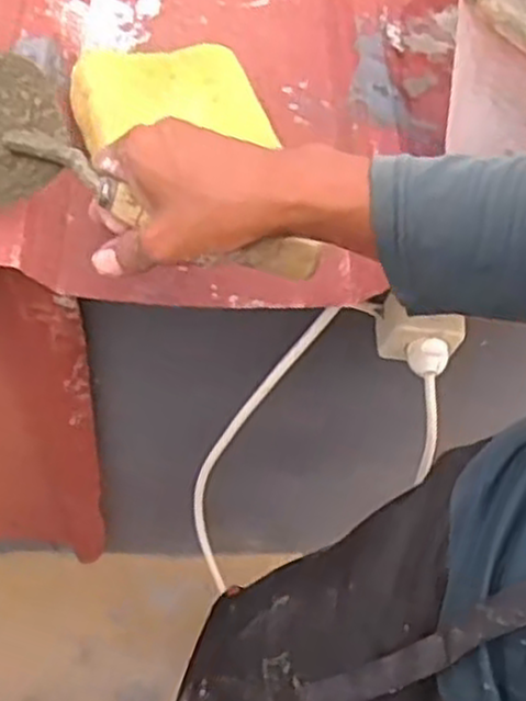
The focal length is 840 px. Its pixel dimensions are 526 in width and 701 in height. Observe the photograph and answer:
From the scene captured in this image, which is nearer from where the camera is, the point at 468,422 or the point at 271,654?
the point at 271,654

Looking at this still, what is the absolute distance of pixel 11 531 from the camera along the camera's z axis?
1.183 metres

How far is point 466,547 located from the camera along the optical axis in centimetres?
49.4

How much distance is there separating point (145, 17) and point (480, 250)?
0.437 meters

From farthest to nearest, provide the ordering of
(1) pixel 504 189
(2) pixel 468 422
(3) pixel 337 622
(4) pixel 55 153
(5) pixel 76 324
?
1. (2) pixel 468 422
2. (5) pixel 76 324
3. (3) pixel 337 622
4. (4) pixel 55 153
5. (1) pixel 504 189

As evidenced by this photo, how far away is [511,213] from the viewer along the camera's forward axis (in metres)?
0.416

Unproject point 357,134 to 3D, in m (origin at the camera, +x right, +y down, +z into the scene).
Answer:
(0.073, -0.161, 0.661)

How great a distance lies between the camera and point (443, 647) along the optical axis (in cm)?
49.0

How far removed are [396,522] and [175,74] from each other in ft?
1.207

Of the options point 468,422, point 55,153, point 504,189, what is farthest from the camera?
point 468,422

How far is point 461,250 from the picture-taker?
0.431 meters

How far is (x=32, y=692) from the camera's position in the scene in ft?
4.017

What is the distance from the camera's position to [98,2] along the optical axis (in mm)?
738

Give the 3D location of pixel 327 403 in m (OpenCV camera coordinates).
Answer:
(0.075, 0.063, 0.953)

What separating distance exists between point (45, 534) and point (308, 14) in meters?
0.815

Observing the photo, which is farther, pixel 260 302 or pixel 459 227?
pixel 260 302

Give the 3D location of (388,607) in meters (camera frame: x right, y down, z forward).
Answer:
(0.086, 0.177, 0.554)

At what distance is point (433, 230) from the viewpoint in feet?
1.409

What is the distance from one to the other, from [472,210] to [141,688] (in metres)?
1.078

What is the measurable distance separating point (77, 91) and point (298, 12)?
24.8 centimetres

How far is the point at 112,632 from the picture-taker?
50.82 inches

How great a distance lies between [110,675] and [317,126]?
944 mm

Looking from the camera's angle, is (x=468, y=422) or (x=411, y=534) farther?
(x=468, y=422)
